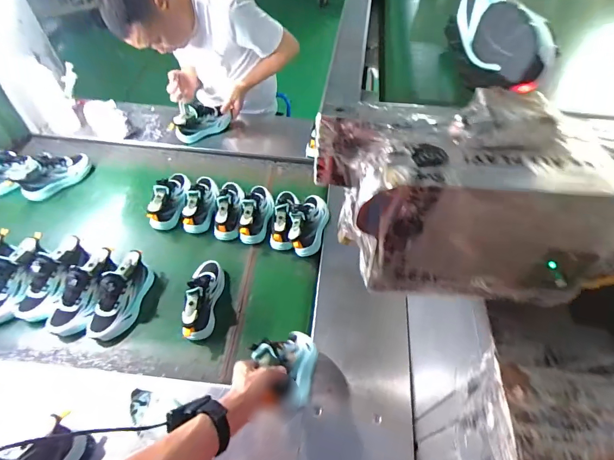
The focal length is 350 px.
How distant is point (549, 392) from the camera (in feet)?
1.363

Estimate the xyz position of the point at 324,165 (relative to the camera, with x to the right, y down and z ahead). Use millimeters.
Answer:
(21, -76, 423)

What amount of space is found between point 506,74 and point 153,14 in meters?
1.061

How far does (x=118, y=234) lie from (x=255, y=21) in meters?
0.913

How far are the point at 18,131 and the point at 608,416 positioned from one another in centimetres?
158.9

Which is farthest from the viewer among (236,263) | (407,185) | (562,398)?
(236,263)

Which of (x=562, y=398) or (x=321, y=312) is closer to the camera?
(x=562, y=398)

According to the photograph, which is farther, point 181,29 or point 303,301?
point 181,29

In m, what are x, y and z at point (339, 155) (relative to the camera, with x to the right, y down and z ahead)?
(0.038, -0.084, 0.402)

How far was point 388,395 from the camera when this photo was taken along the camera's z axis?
0.788 metres

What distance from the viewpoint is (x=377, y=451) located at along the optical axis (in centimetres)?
73.3

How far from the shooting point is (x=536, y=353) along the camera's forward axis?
44.3cm

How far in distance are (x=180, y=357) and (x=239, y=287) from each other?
228mm

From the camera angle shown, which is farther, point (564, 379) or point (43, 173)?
point (43, 173)

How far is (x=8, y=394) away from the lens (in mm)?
846

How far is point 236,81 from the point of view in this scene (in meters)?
1.328

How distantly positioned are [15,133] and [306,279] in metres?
1.032

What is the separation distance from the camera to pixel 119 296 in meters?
0.901

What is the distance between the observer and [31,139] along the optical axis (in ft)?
4.095

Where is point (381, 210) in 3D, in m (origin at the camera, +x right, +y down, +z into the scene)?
(0.076, -0.019, 0.357)

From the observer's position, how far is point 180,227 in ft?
3.623

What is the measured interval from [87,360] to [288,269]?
0.535 m

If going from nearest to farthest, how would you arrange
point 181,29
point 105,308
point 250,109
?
point 105,308, point 181,29, point 250,109
